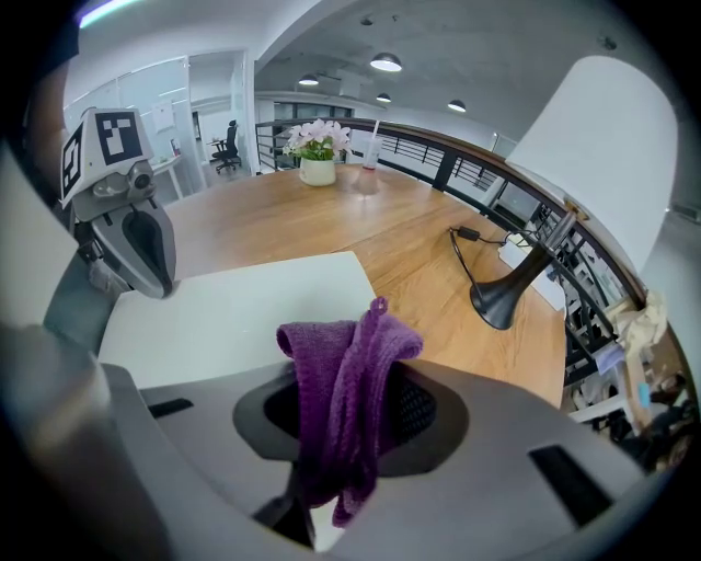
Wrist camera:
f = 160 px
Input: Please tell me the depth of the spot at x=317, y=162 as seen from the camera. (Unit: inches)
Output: The depth is 17.0 inches.
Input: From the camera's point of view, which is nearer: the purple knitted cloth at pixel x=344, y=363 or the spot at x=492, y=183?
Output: Looks like the purple knitted cloth at pixel x=344, y=363.
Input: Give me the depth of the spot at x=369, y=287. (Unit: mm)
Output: 157 millimetres, roughly.
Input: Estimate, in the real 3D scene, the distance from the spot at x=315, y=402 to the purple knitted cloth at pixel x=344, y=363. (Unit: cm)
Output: I'd say 2.8 centimetres.
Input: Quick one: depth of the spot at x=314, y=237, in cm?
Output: It's about 30.0 centimetres away.
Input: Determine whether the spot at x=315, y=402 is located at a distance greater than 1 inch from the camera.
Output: Yes
